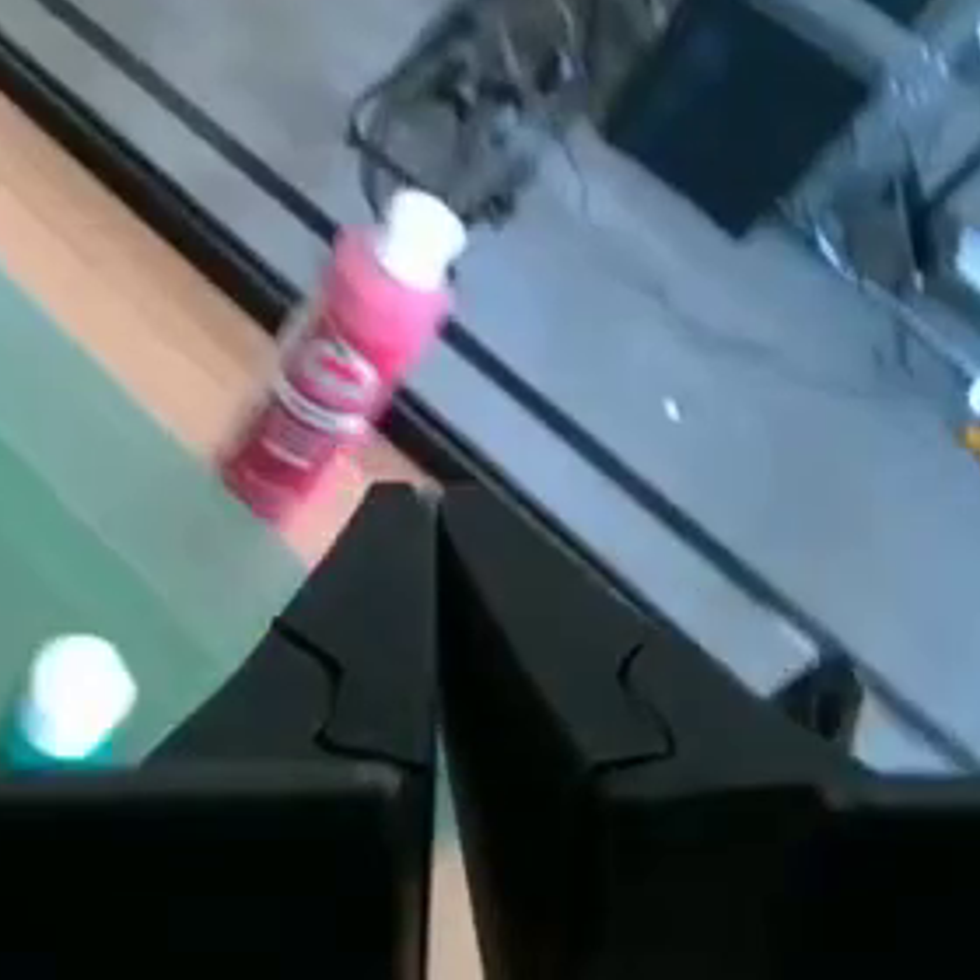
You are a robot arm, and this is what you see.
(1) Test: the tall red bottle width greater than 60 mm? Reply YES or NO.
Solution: NO
